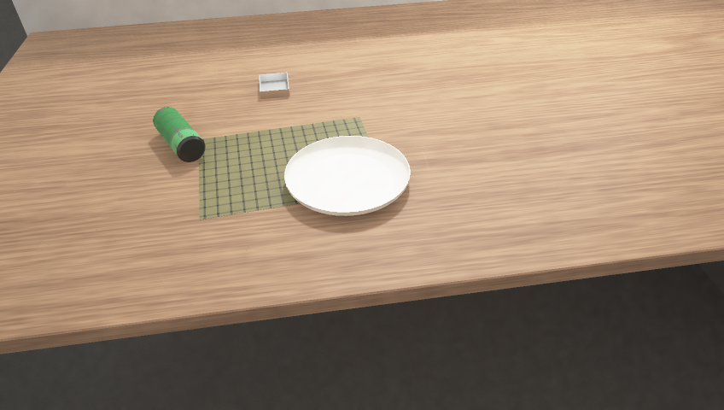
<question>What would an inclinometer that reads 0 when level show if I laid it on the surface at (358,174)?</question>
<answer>roughly 0 degrees</answer>
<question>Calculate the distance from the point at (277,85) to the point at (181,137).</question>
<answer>roughly 30.9 cm</answer>
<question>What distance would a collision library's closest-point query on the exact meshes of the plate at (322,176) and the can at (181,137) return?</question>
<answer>roughly 16.7 cm</answer>
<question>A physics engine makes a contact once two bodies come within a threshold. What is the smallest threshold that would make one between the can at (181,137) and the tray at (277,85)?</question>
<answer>roughly 17.5 cm</answer>
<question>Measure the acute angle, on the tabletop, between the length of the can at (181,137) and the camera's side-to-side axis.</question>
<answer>roughly 55 degrees</answer>
